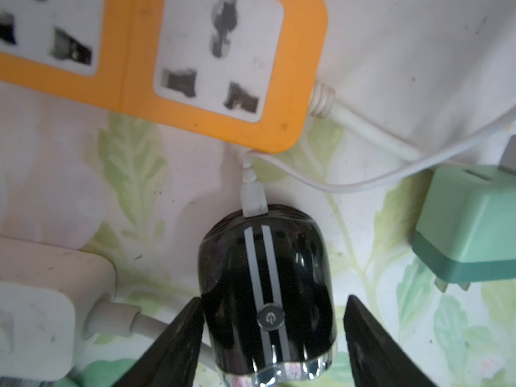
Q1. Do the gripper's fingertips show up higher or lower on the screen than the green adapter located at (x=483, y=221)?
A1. In the image, the gripper's fingertips appear lower than the green adapter located at (x=483, y=221).

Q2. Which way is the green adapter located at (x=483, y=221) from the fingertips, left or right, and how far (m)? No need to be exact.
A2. 0.08 metres right.

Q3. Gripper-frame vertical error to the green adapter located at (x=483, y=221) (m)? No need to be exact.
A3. The TCP, moving up or down in the end effector's frame to center on the green adapter located at (x=483, y=221), needs to go 0.04 metres up.

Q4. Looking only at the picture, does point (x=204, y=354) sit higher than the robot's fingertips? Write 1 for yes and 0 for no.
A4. 0.

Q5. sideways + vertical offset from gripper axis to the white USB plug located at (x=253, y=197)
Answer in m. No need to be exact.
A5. To center the white USB plug located at (x=253, y=197) on the tool axis, the gripper moves 0.01 metres left and 0.04 metres up.

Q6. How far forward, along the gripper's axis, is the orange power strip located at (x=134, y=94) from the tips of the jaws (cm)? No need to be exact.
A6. 1 centimetre.

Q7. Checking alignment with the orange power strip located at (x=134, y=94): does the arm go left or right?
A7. Left.

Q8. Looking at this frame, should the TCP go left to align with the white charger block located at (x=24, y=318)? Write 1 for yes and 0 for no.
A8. 1

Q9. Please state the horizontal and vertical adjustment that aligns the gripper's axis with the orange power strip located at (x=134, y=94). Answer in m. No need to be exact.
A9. It's 0.04 metres left and 0.08 metres up in the gripper's frame.

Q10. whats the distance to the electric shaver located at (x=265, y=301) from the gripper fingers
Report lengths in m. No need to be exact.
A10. 0.02 metres.

